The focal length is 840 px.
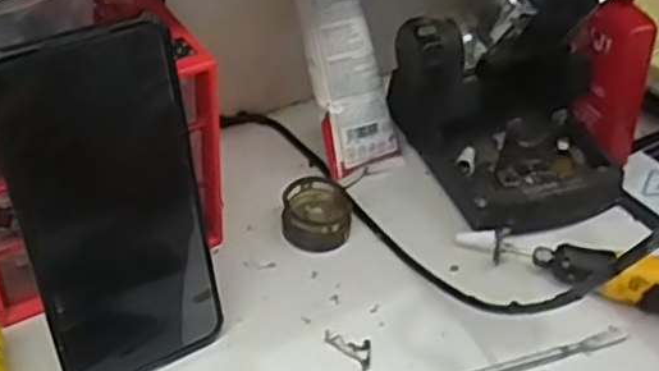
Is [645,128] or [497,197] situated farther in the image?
[645,128]

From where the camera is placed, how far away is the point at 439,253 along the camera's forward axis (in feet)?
1.552

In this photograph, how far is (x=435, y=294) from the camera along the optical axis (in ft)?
1.452

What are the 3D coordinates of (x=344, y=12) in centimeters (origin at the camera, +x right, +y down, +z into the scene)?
(0.9, -10.1, 48.8)

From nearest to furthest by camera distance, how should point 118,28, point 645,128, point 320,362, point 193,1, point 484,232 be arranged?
point 118,28, point 320,362, point 484,232, point 193,1, point 645,128

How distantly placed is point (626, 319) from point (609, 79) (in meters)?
0.150

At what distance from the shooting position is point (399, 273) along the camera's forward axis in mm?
457

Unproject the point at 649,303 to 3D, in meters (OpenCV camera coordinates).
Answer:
(0.166, 0.061, 0.439)

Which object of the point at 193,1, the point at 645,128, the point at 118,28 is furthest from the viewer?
the point at 645,128

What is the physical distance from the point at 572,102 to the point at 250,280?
231 mm

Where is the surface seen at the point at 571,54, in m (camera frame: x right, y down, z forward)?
(0.146, -0.079, 0.507)

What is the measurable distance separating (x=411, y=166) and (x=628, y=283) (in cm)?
15.1

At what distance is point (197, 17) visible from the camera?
1.743 ft

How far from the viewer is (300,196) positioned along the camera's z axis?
47.9 centimetres

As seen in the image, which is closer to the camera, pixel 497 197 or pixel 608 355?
pixel 608 355

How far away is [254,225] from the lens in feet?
1.573

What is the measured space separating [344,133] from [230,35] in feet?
0.361

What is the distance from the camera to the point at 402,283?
450 mm

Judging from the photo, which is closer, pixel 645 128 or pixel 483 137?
pixel 483 137

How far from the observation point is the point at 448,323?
43.2cm

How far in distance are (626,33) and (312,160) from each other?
201 millimetres

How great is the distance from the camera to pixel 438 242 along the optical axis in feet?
1.575

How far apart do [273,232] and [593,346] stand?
0.589ft
